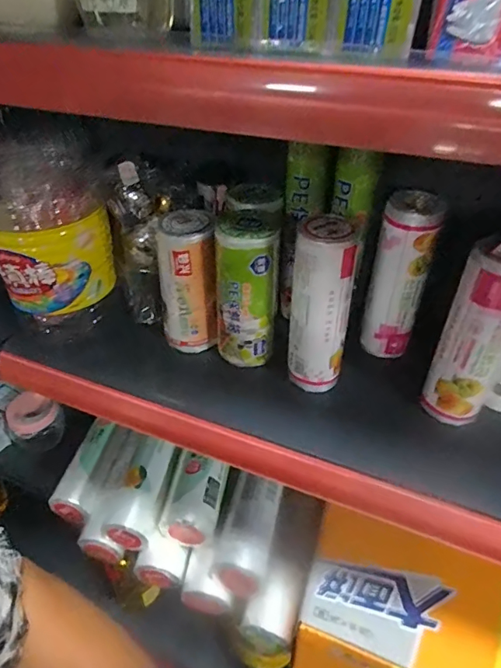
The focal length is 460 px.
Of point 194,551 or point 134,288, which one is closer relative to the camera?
point 134,288

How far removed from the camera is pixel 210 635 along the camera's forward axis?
1.01 meters

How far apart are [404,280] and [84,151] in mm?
428

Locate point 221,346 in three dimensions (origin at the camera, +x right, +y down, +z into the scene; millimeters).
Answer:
(-39, 14, 581)

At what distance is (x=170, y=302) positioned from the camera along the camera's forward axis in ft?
1.83

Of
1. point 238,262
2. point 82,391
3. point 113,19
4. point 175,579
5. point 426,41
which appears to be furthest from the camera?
point 175,579

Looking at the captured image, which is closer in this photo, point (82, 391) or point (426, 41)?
point (426, 41)

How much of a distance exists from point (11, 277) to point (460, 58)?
507mm

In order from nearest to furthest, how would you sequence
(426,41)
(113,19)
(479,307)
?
(426,41)
(113,19)
(479,307)

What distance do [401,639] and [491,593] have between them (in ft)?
0.46

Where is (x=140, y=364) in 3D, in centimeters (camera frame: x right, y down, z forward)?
(-16.0, 4.3, 65.1)

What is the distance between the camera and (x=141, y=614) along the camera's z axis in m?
1.03

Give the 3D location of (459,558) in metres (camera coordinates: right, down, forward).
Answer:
(0.277, 0.301, 0.661)

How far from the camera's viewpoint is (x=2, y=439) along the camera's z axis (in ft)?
3.01

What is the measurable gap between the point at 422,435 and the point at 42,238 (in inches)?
22.26

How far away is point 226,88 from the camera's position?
0.901ft

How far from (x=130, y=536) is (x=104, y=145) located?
0.58 metres

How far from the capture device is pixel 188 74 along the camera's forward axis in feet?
0.89

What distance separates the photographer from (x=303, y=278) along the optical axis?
1.514 feet

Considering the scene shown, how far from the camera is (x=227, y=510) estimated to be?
2.447ft

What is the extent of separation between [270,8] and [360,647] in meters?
0.65

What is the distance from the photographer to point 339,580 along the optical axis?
0.62m

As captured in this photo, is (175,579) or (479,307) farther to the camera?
(175,579)
